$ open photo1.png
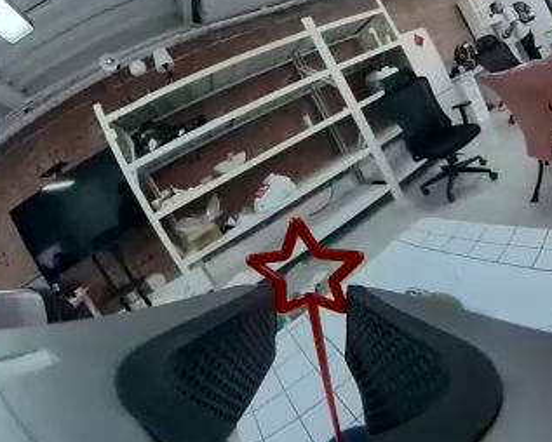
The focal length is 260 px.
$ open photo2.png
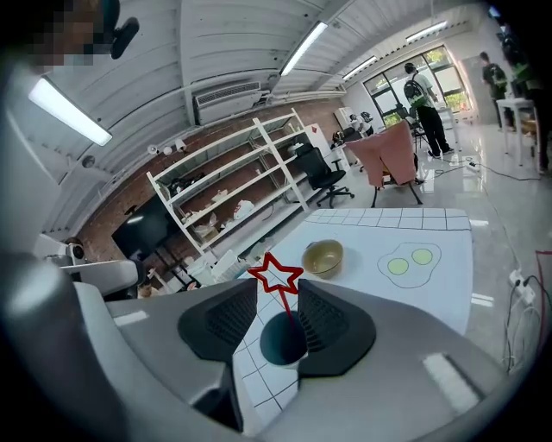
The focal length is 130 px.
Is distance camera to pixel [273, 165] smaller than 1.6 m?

No

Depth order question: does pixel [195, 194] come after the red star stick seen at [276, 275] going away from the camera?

Yes

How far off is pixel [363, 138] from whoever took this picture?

0.98 m

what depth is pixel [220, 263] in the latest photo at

1.41 m

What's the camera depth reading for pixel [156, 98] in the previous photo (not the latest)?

1.89 m

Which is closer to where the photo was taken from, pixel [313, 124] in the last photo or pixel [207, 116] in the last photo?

Pixel [207, 116] in the last photo

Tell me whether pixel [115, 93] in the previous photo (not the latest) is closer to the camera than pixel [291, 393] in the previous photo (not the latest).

No

